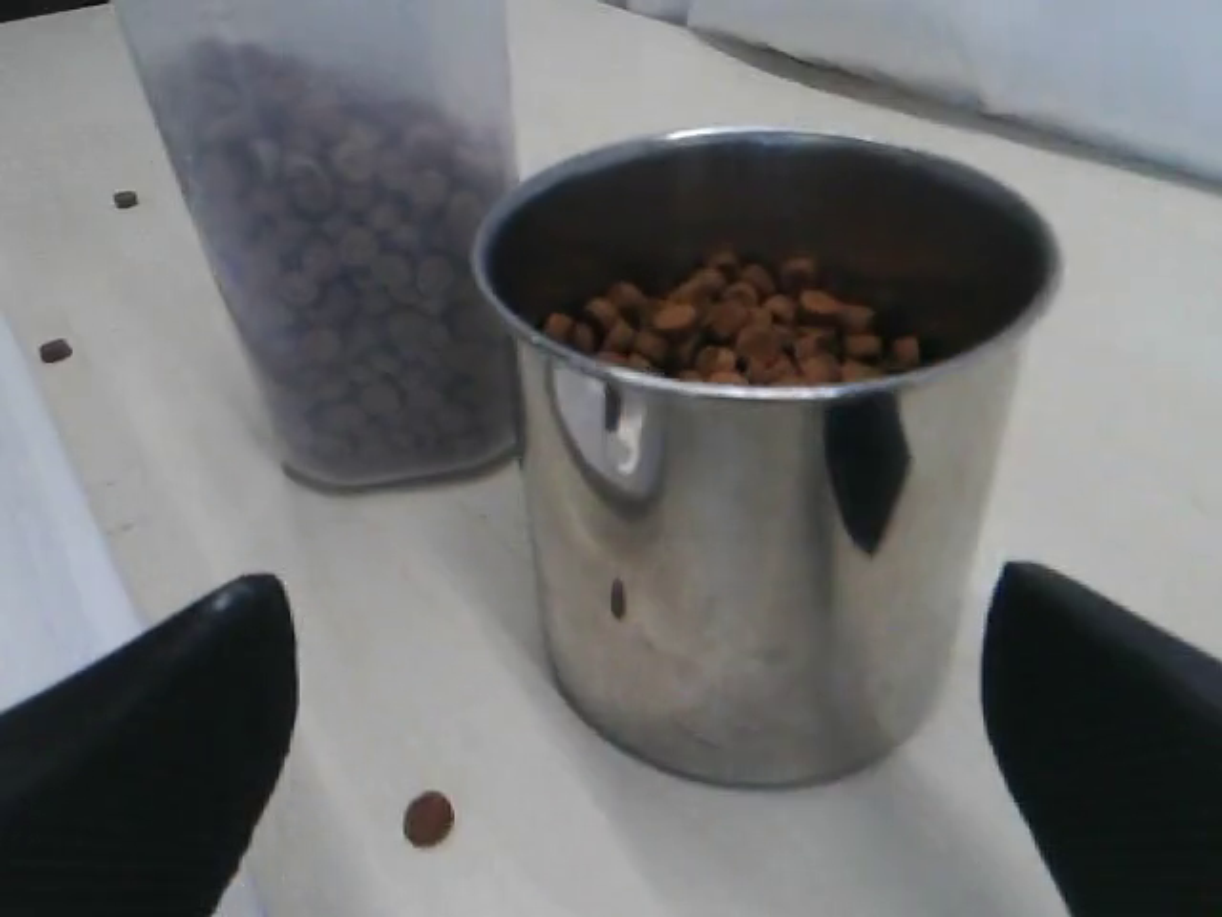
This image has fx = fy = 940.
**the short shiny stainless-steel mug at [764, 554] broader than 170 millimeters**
No.

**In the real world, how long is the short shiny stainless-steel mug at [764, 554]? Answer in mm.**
113

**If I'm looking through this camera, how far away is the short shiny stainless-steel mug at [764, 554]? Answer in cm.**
12.4

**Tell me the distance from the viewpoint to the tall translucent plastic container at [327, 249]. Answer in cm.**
18.0

